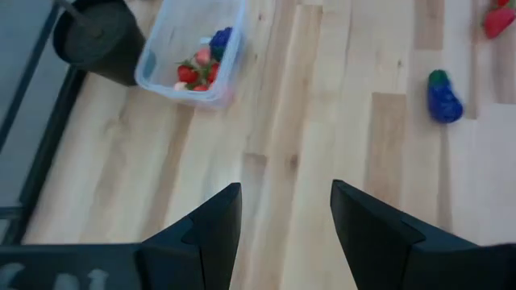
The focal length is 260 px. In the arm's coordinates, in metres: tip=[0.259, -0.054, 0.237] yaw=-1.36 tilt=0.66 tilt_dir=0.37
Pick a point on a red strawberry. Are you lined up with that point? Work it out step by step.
Red strawberry: pixel (501, 17)
Going straight down, the gripper lands at: (292, 218)
Gap right in the image ≈ 0.285 m
Gap up in the image ≈ 0.254 m
Image right, in the arm's axes = (cos(yaw), sin(yaw)) = (cos(-1.36), sin(-1.36)) = (0.209, -0.978)
Image up, in the arm's axes = (-sin(yaw), cos(yaw)) = (0.978, 0.209)
Move = gap right × image right + gap up × image up = 0.285 × (0.209, -0.978) + 0.254 × (0.978, 0.209) = (0.308, -0.226) m
New position = tip + move = (0.259, -0.054) + (0.308, -0.226) = (0.567, -0.280) m
Length of the move = √(0.308² + (-0.226)²) = 0.382 m
Lined up (within 0.02 m)? 0.382 ≥ 0.02, so no
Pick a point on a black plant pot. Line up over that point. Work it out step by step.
Black plant pot: pixel (105, 55)
Going straight down, the gripper lands at: (292, 218)
Gap right in the image ≈ -0.241 m
Gap up in the image ≈ 0.209 m
Image right, in the arm's axes = (cos(yaw), sin(yaw)) = (cos(-1.36), sin(-1.36)) = (0.209, -0.978)
Image up, in the arm's axes = (-sin(yaw), cos(yaw)) = (0.978, 0.209)
Move = gap right × image right + gap up × image up = -0.241 × (0.209, -0.978) + 0.209 × (0.978, 0.209) = (0.154, 0.279) m
New position = tip + move = (0.259, -0.054) + (0.154, 0.279) = (0.413, 0.225) m
Length of the move = √(0.154² + 0.279²) = 0.319 m
Lined up before the move (within 0.02 m)? 0.319 ≥ 0.02, so no
